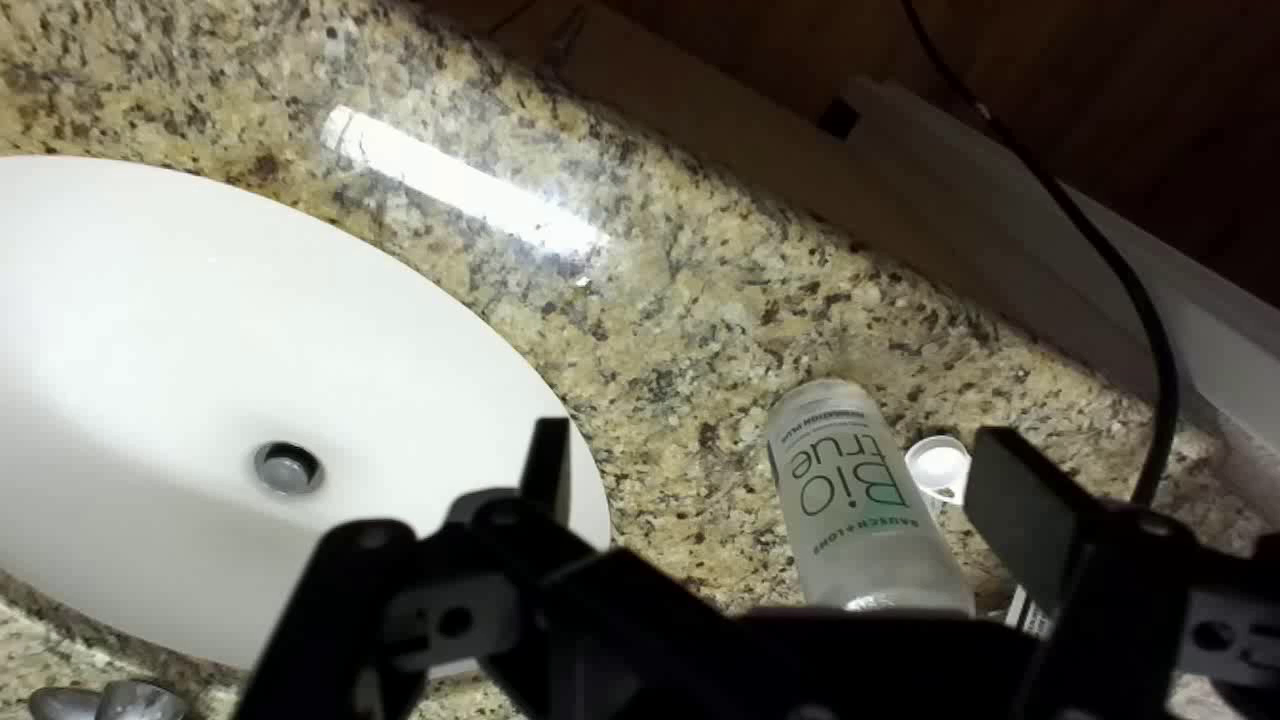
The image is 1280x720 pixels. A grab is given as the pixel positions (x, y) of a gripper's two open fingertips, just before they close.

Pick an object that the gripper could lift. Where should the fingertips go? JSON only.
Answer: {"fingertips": [[1119, 416], [1189, 451]]}

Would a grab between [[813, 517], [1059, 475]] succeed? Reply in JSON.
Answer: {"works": false, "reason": "slips"}

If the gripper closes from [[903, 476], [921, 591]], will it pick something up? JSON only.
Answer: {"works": true}

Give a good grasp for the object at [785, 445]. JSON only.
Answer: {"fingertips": [[774, 558], [975, 527]]}

